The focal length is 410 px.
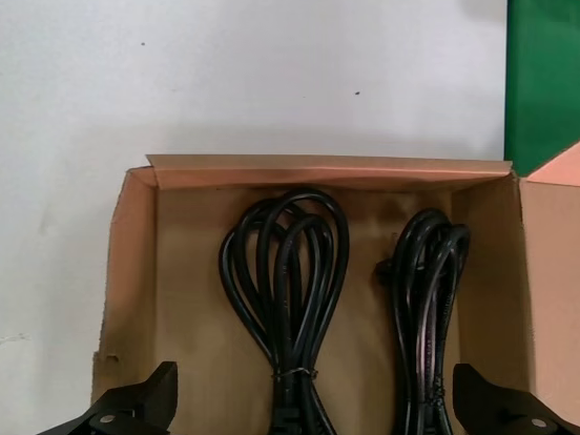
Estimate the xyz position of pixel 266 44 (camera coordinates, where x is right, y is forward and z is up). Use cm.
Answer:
(-1.4, 23.6, 10.0)

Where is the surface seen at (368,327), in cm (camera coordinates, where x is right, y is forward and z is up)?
(4.4, 23.3, -6.2)

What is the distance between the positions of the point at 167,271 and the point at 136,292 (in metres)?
0.031

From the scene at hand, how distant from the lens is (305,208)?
8.96 inches

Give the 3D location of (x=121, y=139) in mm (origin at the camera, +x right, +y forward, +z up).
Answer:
(-88, 216, 41)

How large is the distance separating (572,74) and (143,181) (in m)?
0.291

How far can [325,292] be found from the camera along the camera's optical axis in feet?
0.708

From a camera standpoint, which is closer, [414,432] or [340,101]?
[414,432]

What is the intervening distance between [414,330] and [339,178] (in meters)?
0.087

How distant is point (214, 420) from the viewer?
214 millimetres

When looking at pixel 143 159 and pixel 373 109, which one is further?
pixel 373 109

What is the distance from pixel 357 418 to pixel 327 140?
15.8 cm

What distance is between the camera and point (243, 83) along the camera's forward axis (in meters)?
0.232

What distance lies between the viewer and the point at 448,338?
9.48 inches

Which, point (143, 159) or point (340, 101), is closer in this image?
point (143, 159)

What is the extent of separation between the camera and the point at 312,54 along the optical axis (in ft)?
0.795

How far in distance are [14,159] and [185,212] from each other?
0.086 m

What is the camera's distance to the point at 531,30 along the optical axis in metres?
0.273

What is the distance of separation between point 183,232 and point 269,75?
0.333 feet

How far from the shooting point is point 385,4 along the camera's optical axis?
255 millimetres

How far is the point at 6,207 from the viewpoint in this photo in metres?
0.202
